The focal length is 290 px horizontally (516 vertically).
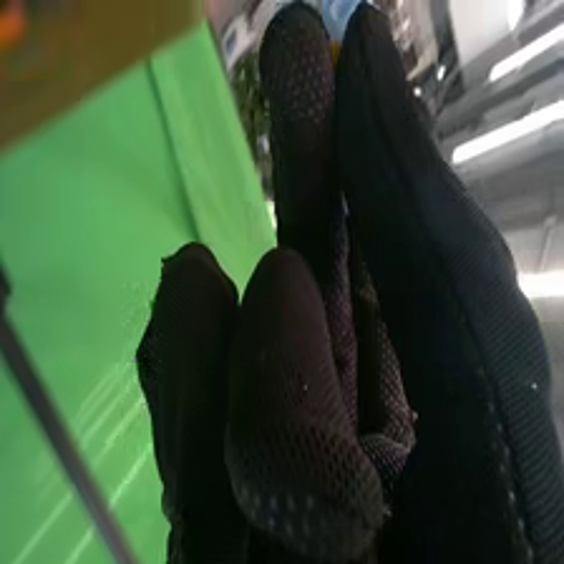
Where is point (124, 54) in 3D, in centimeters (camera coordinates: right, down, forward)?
(-19.0, -15.1, 33.4)

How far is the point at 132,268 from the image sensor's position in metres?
1.073

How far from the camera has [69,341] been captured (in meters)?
0.935

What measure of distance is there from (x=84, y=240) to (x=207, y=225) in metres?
0.458

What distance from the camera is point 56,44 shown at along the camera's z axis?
9.75 inches

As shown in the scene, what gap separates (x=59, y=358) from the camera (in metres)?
0.916

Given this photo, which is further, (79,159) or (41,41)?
(79,159)

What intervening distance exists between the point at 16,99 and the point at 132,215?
2.945 ft

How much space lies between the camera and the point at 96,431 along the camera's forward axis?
0.965m

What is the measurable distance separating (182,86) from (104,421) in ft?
2.704

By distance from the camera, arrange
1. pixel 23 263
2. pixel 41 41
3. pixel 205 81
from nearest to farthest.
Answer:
pixel 41 41 < pixel 23 263 < pixel 205 81

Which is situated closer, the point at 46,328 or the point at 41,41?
the point at 41,41

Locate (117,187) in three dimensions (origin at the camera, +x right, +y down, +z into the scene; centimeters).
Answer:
(-63.0, -19.5, 106.1)

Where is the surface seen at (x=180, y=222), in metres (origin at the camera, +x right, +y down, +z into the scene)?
(-0.445, -0.137, 1.206)

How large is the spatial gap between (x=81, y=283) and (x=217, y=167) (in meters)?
0.604

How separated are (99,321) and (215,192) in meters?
0.548

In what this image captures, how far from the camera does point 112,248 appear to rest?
1.035m

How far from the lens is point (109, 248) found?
1.028 m

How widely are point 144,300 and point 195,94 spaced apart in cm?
56.9

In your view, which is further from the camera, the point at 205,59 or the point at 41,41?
the point at 205,59

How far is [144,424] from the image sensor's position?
3.455 feet

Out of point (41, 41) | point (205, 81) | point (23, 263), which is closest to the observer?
point (41, 41)

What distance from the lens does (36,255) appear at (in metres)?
0.896
